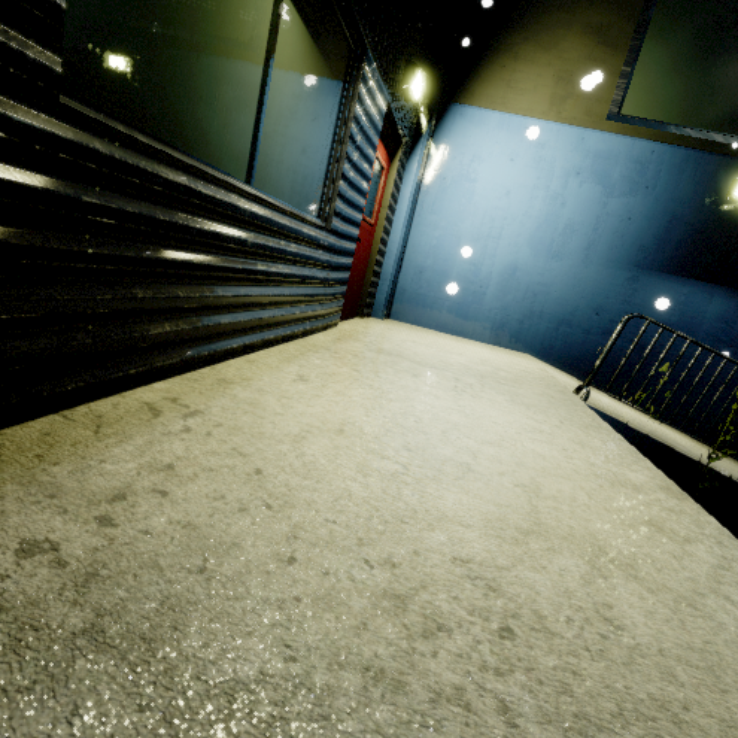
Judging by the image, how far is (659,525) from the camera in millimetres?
1994

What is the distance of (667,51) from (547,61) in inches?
66.5

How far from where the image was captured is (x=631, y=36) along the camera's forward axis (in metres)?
7.17

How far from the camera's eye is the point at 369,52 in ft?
13.9

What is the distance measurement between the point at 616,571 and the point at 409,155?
281 inches

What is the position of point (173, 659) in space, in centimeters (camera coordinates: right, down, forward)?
(-35, 53, 83)

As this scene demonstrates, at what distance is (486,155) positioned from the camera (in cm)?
776

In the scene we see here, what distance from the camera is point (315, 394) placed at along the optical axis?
272 cm

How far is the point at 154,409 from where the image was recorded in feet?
6.40

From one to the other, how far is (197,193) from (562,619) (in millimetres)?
2198

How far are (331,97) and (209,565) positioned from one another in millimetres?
3922

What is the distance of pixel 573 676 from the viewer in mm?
1021

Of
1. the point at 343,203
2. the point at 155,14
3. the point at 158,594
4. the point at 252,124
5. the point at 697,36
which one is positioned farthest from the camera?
the point at 697,36

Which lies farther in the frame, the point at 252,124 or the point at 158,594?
the point at 252,124

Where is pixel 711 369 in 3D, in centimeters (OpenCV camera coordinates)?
(547, 2, 764)

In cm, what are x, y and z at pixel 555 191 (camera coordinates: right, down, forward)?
(293, -277, 766)

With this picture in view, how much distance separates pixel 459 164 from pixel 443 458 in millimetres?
6846

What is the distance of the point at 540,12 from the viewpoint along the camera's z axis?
7.33 meters

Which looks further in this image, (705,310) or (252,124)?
(705,310)

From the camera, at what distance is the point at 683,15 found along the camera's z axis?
7134 millimetres

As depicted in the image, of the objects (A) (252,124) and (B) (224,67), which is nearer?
(B) (224,67)

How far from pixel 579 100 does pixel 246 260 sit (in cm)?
686

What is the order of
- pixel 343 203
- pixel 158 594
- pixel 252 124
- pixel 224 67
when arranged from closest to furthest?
pixel 158 594
pixel 224 67
pixel 252 124
pixel 343 203
